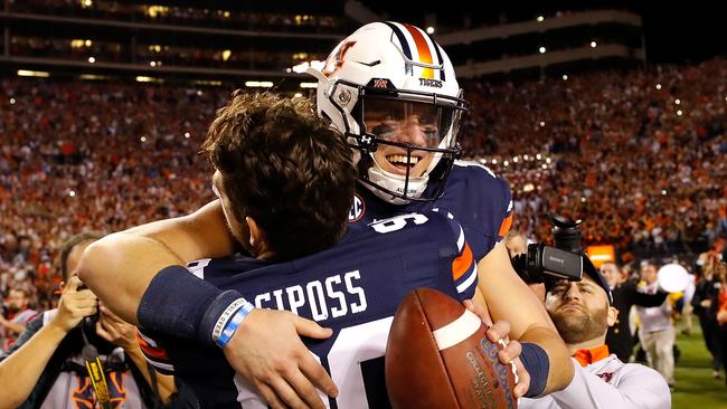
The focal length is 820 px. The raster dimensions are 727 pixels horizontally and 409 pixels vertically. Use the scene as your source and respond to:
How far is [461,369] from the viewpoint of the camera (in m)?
1.40

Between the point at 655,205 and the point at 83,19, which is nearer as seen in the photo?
the point at 655,205

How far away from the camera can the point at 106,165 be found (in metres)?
25.2

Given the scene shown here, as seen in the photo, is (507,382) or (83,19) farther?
(83,19)

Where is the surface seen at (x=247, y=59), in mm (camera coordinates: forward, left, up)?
(40906, 5790, 7245)

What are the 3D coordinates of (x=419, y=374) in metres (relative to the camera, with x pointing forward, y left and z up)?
(1.42, -0.10, -0.30)

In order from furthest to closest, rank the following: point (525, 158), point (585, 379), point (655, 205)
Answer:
point (525, 158) > point (655, 205) > point (585, 379)

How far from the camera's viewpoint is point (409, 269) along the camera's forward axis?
161cm

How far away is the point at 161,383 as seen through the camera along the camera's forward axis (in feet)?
9.58

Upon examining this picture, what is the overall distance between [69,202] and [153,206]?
7.08ft

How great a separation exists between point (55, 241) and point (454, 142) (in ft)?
55.6

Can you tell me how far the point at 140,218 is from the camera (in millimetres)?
21047

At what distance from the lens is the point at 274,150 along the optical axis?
5.11 feet

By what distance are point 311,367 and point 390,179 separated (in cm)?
79

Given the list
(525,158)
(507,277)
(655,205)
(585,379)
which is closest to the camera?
(507,277)

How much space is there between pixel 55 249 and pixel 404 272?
1676 cm

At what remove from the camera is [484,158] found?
31016 millimetres

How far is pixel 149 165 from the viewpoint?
26.1 meters

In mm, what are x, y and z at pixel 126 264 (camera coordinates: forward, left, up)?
(1684, 487, -123)

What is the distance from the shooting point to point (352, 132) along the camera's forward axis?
227 centimetres

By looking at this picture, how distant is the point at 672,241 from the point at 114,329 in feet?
50.9

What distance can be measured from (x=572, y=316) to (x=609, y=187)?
1980 cm

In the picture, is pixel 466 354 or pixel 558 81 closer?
pixel 466 354
